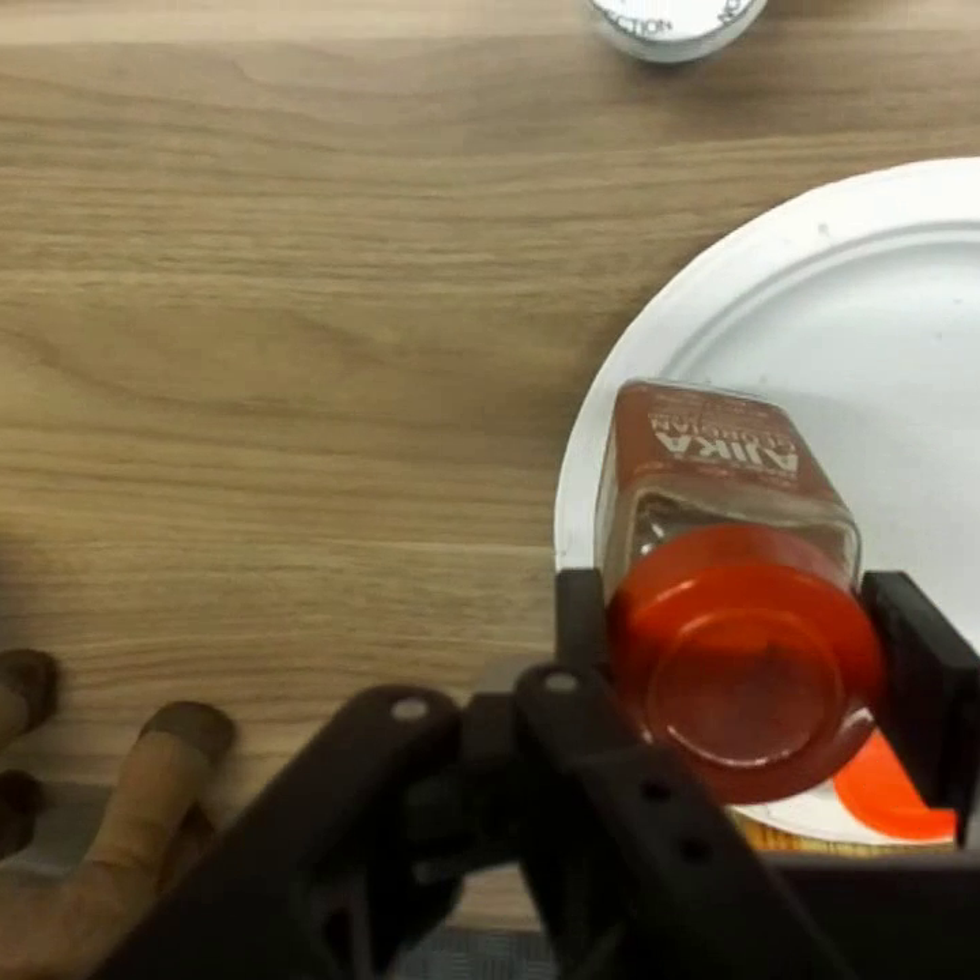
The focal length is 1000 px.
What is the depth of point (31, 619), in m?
0.360
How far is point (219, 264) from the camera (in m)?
0.301
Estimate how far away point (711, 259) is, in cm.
26.8
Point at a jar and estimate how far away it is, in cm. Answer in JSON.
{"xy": [746, 655], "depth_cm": 14.7}
